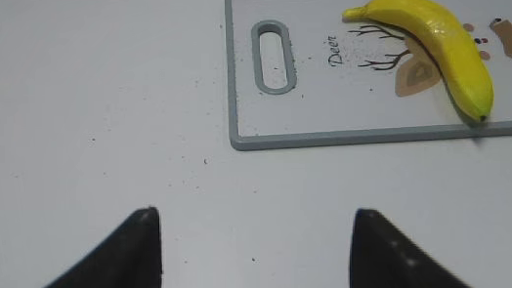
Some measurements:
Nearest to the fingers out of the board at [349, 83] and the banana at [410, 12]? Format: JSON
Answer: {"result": "board"}
